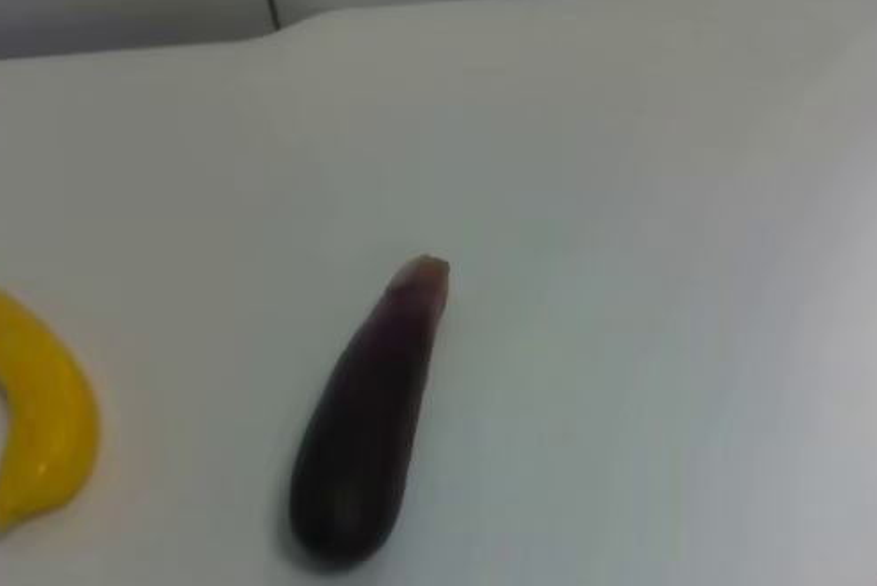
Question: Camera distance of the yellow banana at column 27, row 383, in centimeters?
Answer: 44.8 cm from the camera.

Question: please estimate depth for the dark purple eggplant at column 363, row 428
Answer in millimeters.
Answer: Its depth is about 414 mm.

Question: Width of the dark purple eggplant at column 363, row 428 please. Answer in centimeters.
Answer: roughly 4.0 cm

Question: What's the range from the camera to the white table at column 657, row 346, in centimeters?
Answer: Looks like 47.6 cm.

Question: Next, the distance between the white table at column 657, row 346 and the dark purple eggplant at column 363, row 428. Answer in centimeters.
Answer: Approximately 14.1 cm.

